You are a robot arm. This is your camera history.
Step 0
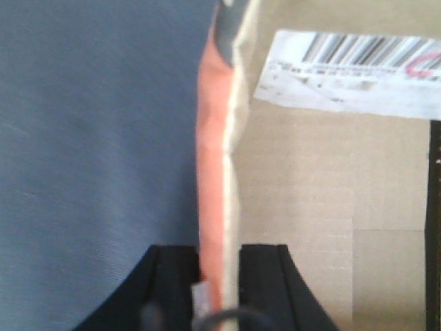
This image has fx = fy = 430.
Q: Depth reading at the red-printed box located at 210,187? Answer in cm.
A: 8.5
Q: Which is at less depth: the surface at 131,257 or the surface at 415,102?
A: surface at 415,102
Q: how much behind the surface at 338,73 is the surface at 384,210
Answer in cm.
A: 10.8
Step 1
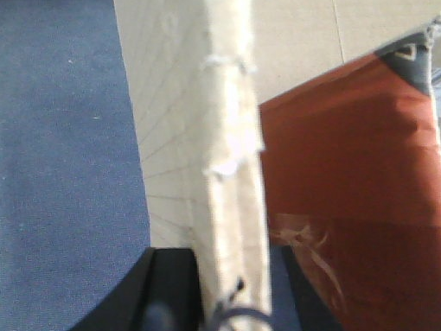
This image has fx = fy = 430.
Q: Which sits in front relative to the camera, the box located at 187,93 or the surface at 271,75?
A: box located at 187,93
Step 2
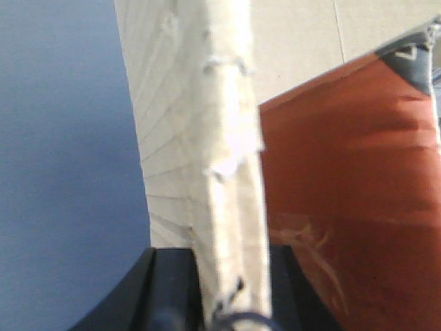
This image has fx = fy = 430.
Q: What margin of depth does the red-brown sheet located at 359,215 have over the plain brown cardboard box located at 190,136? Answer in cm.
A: 5.4
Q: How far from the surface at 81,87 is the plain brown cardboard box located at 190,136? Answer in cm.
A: 48.7
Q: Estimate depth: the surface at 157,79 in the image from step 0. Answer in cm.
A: 28.3
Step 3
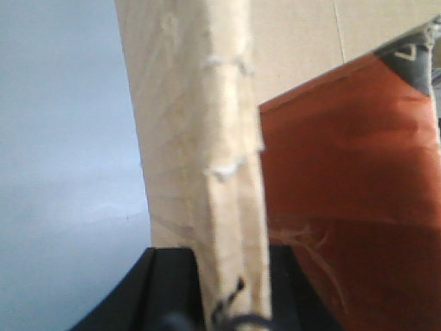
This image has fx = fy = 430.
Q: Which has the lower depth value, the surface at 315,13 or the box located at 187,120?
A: box located at 187,120
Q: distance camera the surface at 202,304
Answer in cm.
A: 9.2
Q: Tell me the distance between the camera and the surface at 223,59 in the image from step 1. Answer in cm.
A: 7.2
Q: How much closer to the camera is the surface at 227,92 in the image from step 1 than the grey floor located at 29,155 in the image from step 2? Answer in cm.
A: 42.0
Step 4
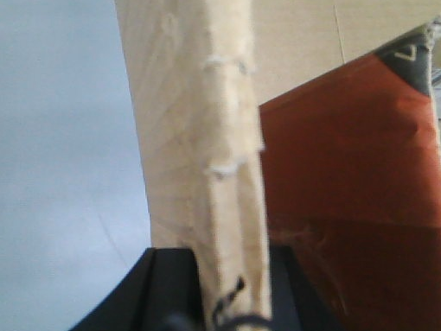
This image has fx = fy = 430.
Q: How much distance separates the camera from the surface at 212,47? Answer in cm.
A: 8.0
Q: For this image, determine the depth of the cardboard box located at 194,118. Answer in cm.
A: 9.6
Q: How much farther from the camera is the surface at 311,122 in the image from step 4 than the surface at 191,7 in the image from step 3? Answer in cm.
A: 10.6
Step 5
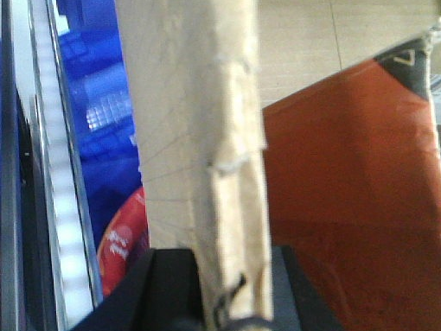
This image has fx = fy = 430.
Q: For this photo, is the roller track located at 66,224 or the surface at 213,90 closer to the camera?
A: surface at 213,90
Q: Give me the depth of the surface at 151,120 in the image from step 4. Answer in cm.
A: 16.1
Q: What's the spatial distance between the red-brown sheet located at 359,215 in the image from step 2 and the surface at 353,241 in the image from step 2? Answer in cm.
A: 1.2
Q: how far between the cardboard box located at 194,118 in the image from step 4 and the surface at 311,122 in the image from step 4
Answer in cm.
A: 10.5
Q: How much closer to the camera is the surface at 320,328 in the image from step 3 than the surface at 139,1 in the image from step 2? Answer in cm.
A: 5.2
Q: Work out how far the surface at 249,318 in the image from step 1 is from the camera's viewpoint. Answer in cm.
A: 7.8
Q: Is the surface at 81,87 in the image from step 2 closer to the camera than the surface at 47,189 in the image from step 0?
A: no
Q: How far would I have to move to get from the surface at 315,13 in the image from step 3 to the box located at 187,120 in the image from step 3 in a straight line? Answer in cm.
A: 23.8
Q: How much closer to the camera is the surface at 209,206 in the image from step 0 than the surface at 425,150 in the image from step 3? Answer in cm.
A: 5.1
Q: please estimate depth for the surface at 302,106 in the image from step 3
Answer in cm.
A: 18.9
